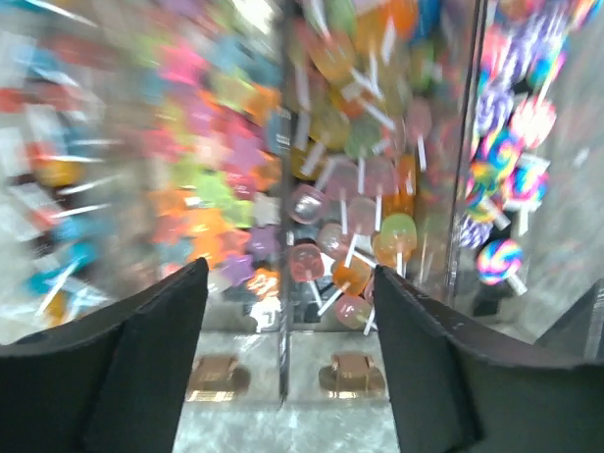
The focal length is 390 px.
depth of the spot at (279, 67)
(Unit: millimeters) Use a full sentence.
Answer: The distance from the camera to the spot at (279, 67) is 200 mm.
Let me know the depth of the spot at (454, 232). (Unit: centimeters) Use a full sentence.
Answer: Relative to the camera, the spot at (454, 232) sits at a depth of 22.4 cm.
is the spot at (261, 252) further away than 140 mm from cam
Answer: yes
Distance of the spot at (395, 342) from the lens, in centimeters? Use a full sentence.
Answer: Looking through the camera, the spot at (395, 342) is about 11.1 cm away.
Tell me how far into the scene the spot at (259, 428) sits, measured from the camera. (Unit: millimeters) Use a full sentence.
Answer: The camera is separated from the spot at (259, 428) by 276 mm.
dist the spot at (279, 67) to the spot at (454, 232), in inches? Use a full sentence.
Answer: Between the spot at (279, 67) and the spot at (454, 232), the distance is 5.3 in.
